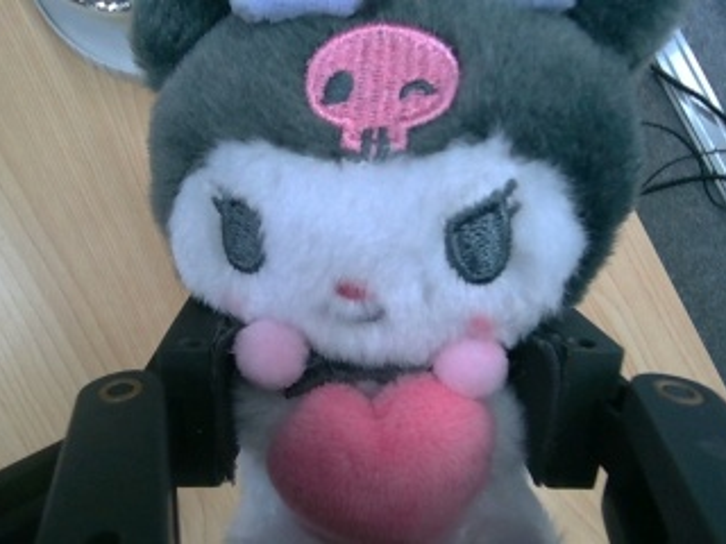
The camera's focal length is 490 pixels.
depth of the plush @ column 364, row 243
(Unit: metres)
0.067 m

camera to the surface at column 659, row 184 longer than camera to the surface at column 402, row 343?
yes

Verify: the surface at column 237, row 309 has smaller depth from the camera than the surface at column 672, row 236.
yes

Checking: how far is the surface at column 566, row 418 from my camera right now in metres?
0.077 m

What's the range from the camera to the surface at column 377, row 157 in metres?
0.066 m

